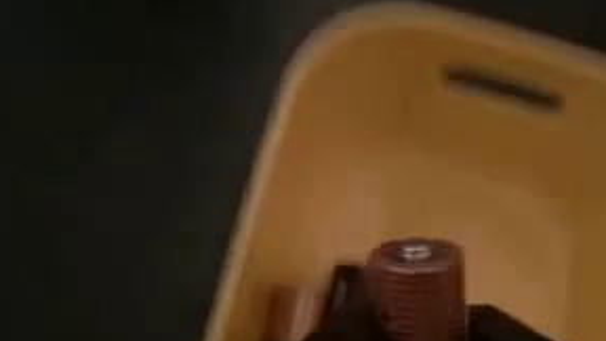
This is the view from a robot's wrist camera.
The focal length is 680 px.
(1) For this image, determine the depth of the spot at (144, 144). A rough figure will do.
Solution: The distance between the lens and the spot at (144, 144) is 21 cm.
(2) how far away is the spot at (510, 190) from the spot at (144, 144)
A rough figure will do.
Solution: The distance from the spot at (144, 144) to the spot at (510, 190) is 11 cm.
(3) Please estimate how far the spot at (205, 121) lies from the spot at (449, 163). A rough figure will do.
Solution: Between the spot at (205, 121) and the spot at (449, 163), the distance is 7 cm.
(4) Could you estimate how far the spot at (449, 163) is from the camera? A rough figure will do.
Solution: The spot at (449, 163) is at a depth of 20 cm.
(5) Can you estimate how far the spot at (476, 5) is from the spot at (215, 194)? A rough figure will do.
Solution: A string stretched from the spot at (215, 194) to the spot at (476, 5) would measure 11 cm.
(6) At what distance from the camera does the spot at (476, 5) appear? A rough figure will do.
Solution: The camera sees the spot at (476, 5) at a depth of 23 cm.
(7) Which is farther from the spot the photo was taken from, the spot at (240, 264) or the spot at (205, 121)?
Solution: Between the spot at (240, 264) and the spot at (205, 121), the one lying at greater depth is the spot at (205, 121).
